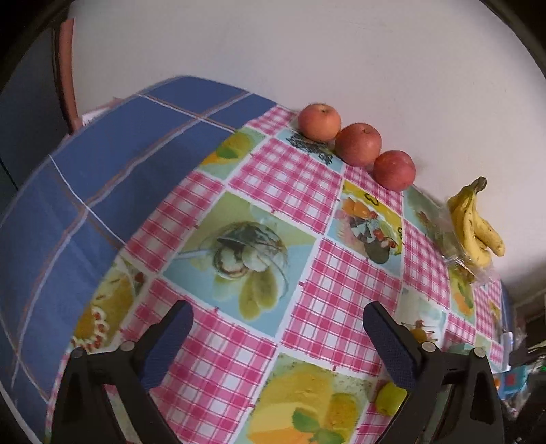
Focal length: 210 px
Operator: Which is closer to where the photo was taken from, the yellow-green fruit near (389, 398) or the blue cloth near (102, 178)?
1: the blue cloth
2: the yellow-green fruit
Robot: 2: the yellow-green fruit
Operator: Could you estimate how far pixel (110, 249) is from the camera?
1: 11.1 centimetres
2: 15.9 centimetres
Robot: 2: 15.9 centimetres
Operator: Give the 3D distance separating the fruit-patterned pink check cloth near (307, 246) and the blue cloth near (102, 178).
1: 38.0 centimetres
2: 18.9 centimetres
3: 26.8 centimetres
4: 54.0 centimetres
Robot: 3: 26.8 centimetres
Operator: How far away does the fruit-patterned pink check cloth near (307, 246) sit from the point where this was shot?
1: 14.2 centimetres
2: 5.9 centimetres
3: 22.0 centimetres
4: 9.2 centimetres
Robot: 3: 22.0 centimetres
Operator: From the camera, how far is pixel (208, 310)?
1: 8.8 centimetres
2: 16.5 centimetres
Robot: 2: 16.5 centimetres
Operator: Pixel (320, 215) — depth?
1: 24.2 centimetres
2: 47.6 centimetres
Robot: 1: 24.2 centimetres
